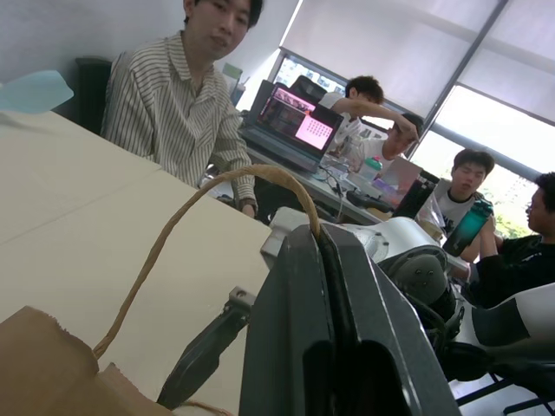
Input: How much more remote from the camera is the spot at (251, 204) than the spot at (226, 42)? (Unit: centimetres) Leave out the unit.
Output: 15.6
